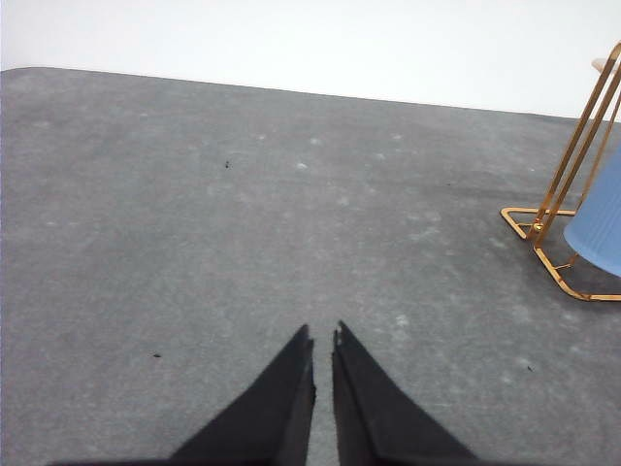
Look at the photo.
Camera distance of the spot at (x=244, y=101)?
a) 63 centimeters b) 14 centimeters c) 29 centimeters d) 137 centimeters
a
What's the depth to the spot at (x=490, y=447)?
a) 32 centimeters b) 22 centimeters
b
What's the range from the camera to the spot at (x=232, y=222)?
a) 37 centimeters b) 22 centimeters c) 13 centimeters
a
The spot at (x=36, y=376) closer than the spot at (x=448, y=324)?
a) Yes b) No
a
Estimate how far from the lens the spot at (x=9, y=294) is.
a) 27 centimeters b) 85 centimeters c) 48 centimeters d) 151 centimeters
a
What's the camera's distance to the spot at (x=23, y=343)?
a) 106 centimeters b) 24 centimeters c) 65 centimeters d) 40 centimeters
b
